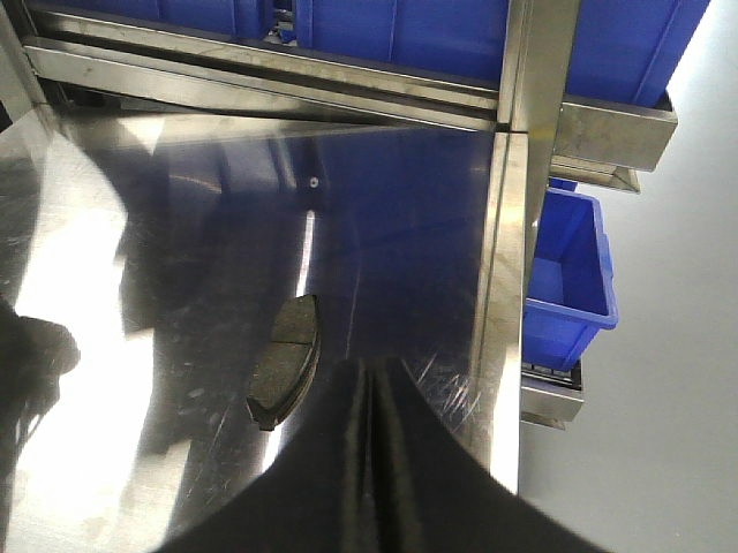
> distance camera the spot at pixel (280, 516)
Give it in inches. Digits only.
2.5
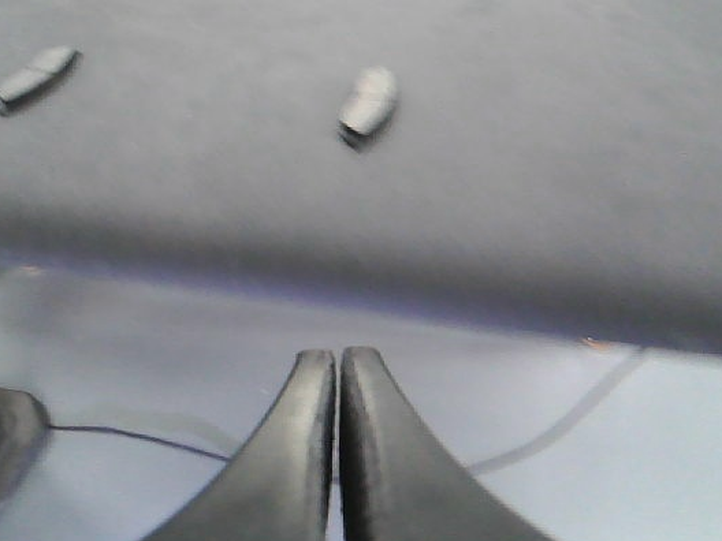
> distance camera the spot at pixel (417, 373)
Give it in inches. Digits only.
54.0
